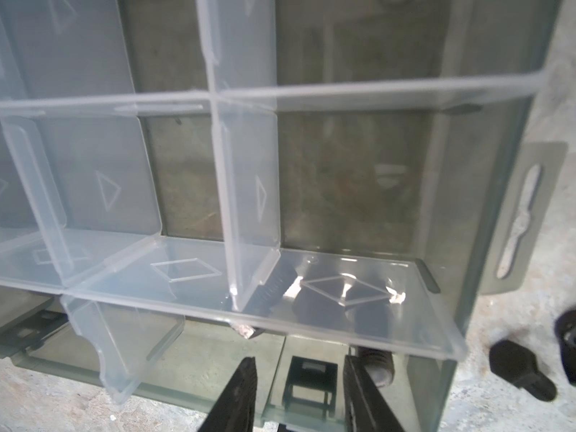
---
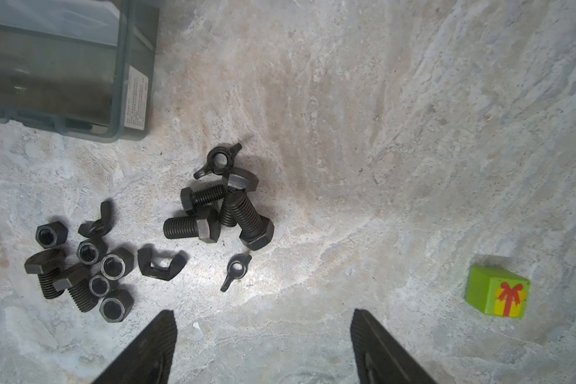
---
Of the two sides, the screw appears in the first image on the right.
